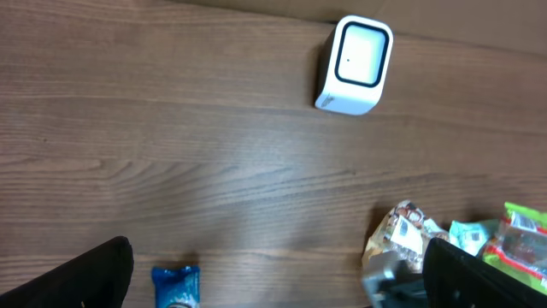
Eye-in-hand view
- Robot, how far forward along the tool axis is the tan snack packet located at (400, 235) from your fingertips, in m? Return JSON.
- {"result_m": 0.235}
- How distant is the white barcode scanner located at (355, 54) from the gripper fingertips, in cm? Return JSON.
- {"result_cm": 36.6}
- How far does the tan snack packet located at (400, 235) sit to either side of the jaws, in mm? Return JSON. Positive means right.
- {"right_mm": 180}
